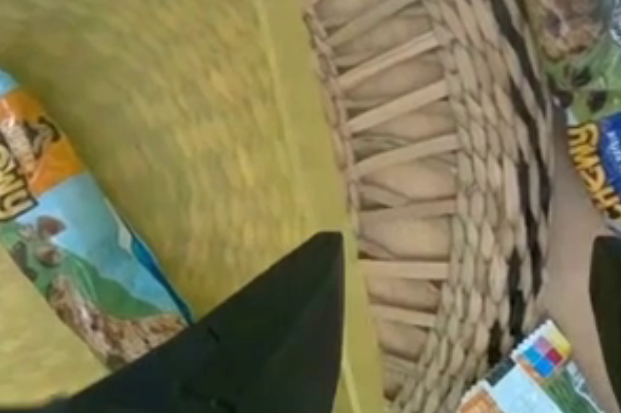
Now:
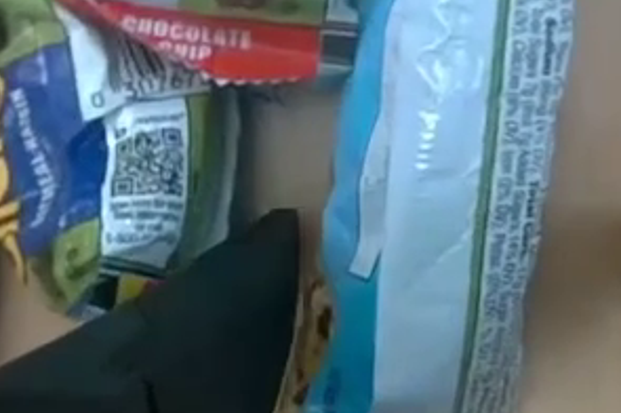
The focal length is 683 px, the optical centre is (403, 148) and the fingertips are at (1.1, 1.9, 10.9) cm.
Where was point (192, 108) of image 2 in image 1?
out of view
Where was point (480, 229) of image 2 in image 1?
out of view
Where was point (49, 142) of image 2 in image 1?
out of view
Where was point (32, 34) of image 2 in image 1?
[618, 102]
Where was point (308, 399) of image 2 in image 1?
out of view
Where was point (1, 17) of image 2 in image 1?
[605, 97]
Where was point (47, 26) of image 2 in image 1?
out of view
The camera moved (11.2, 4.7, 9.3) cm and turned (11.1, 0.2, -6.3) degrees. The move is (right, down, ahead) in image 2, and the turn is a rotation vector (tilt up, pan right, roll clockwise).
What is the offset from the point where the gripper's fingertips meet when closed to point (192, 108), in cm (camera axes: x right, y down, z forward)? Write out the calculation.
Match in image 1: out of view, so can't triangulate
Depth ≈ 9.8 cm
Right of the camera = (x - centre x) * depth / focal length = (192 - 403) * 9.8 / 683 = -3.0 cm
Down from the camera = (y - centre y) * depth / focal length = (108 - 148) * 9.8 / 683 = -0.6 cm
Offset = (right, down, depth) - fingertips = (-3.0, -0.6, 9.8) - (1.1, 1.9, 10.9) = (-4.1, -2.5, -1.1) cm
Is that point where the fingertips would close? no
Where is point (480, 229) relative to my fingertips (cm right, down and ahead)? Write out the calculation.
Match in image 1: out of view, so can't triangulate
Depth ≈ 8.9 cm
Right of the camera = (x - centre x) * depth / focal length = (480 - 403) * 8.9 / 683 = 1.0 cm
Down from the camera = (y - centre y) * depth / focal length = (229 - 148) * 8.9 / 683 = 1.1 cm
Offset = (right, down, depth) - fingertips = (1.0, 1.1, 8.9) - (1.1, 1.9, 10.9) = (-0.1, -0.8, -2.0) cm
Is that point where the fingertips would close? maybe
